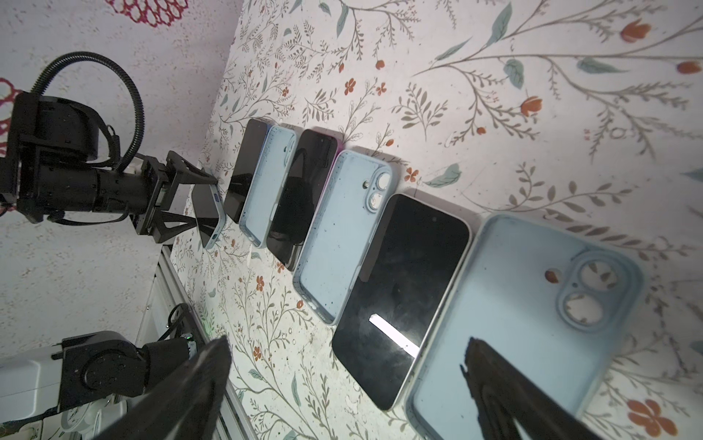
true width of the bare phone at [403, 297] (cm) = 6.8
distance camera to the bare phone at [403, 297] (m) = 0.185
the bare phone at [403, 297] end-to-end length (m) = 0.144
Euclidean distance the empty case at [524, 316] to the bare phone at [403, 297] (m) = 0.075
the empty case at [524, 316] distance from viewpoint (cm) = 14.4
